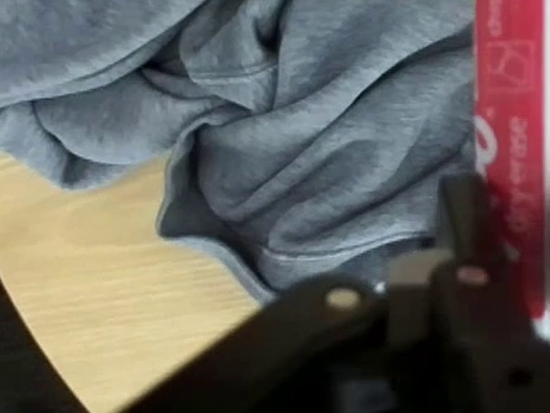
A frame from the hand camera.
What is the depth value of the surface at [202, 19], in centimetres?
43.8 centimetres, roughly.
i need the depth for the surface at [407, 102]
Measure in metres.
The depth is 0.414 metres.
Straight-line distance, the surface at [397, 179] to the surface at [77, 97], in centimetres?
About 17.1 centimetres apart.
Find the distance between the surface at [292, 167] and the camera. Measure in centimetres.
The camera is 44.2 centimetres from the surface at [292, 167].
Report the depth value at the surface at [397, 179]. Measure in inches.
17.2 inches.
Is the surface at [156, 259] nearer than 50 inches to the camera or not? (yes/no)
Yes.
